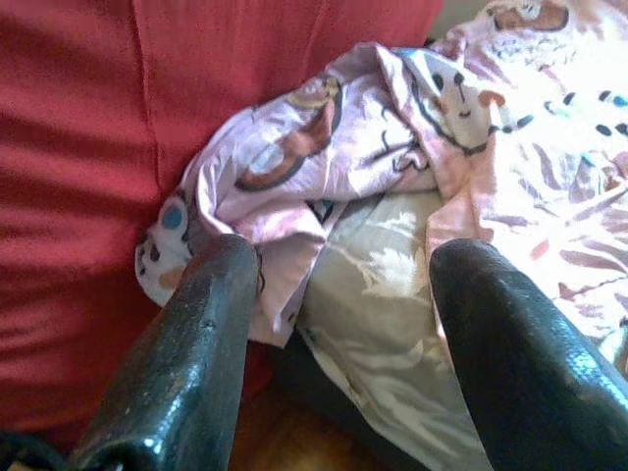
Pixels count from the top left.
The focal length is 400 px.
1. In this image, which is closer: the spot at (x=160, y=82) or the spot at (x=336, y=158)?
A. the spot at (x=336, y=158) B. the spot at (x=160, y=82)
B. the spot at (x=160, y=82)
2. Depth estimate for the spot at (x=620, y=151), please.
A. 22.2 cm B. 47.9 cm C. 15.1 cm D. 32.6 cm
B. 47.9 cm
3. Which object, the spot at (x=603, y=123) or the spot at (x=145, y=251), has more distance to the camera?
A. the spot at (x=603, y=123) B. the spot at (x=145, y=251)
A. the spot at (x=603, y=123)
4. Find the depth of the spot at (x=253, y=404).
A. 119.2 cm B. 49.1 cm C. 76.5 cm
C. 76.5 cm
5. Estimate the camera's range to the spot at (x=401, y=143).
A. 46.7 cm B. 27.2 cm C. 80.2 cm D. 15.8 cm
A. 46.7 cm
